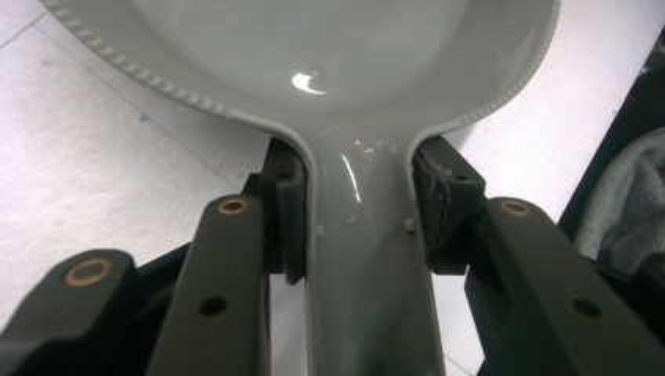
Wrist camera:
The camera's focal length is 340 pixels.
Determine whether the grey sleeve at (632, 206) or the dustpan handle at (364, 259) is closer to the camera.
the dustpan handle

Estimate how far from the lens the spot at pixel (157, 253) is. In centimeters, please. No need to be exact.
11 cm

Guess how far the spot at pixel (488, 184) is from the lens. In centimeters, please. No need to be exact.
15 cm

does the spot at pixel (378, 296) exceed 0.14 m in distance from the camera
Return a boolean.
false

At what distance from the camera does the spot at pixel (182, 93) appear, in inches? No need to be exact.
3 in

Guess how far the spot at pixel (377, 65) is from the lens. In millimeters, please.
119 mm

